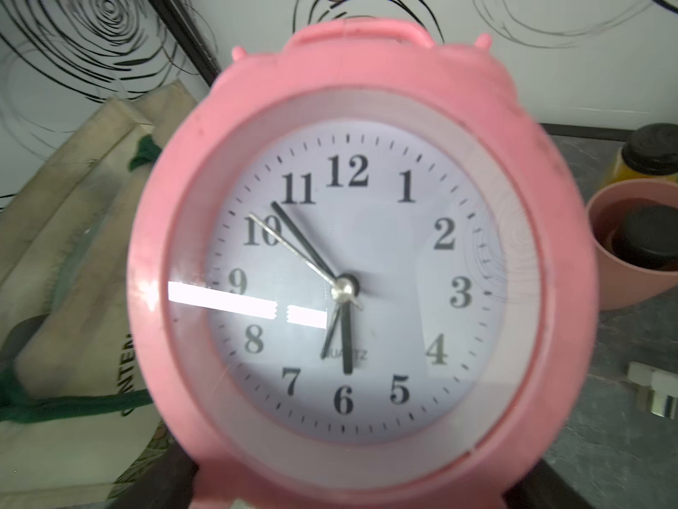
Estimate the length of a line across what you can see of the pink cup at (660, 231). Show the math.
Physical span ~ 7.9 cm
Edge pixels: (653, 179), (668, 289)
Span in pixels = sqrt((668 - 653)**2 + (289 - 179)**2) = 111 px
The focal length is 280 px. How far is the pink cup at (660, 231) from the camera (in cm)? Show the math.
Depth = focal length * physical span / span in pixels = 280 * 7.9 / 111 = 19.9 cm
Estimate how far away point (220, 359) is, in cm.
7.5
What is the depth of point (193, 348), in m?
0.072
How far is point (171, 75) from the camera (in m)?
0.654
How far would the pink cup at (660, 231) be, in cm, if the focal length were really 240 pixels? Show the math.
Depth = focal length * physical span / span in pixels = 240 * 7.9 / 111 = 17.1 cm
